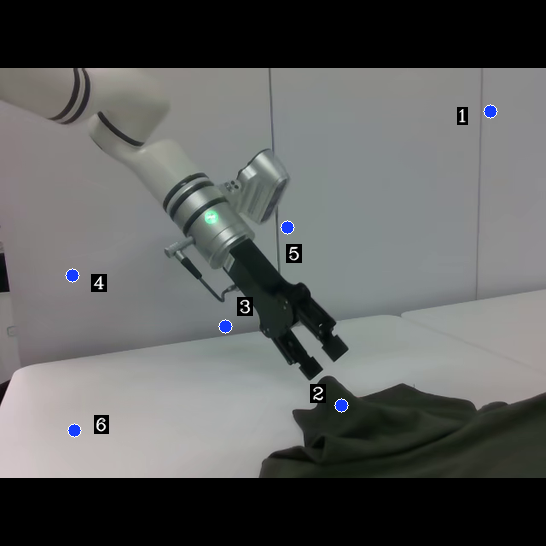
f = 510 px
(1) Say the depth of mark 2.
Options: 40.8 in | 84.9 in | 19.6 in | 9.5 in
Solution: 19.6 in
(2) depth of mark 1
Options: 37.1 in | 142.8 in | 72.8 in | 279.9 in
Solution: 37.1 in
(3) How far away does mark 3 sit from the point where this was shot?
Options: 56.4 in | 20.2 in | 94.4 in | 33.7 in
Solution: 33.7 in
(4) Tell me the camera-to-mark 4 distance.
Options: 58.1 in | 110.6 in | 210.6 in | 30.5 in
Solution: 30.5 in
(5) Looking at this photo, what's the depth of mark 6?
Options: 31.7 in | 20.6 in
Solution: 20.6 in
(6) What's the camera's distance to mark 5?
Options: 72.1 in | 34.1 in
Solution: 34.1 in
